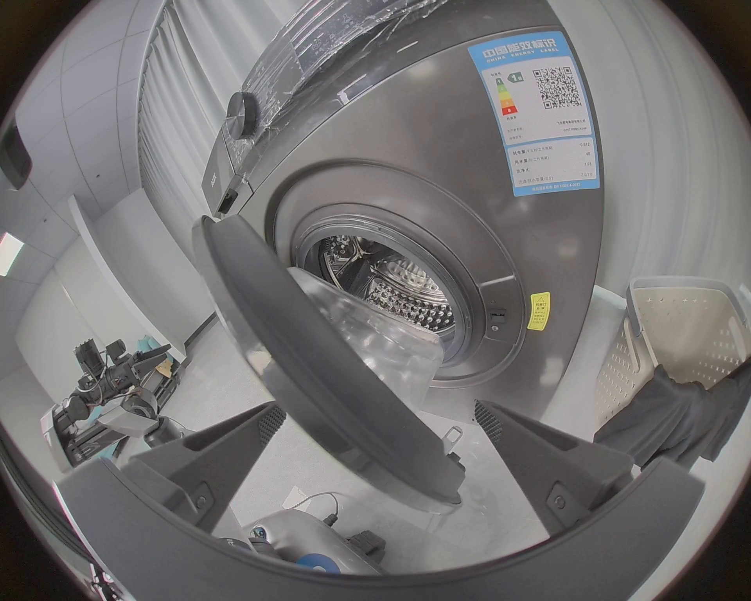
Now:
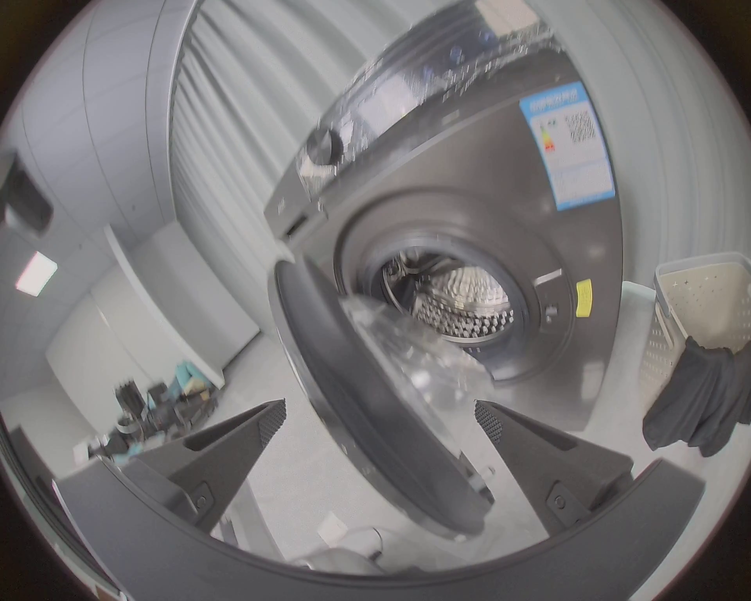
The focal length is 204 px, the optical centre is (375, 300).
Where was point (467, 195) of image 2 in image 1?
[396, 171]
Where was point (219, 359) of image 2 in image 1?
[181, 334]
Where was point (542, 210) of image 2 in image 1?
[494, 194]
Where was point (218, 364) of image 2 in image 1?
[180, 340]
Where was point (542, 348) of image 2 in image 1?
[486, 355]
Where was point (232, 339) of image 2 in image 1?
[195, 313]
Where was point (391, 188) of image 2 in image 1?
[312, 161]
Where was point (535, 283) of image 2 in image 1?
[481, 286]
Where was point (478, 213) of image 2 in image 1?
[411, 195]
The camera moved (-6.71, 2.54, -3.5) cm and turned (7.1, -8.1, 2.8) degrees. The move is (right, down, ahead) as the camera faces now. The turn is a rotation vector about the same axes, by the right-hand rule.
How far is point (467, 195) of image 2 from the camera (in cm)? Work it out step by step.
In image 1: (396, 171)
Lens distortion: too large to triangulate
Depth ≈ 20.3 cm
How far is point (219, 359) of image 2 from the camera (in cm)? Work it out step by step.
In image 1: (181, 334)
Lens distortion: too large to triangulate
Depth ≈ 253.6 cm
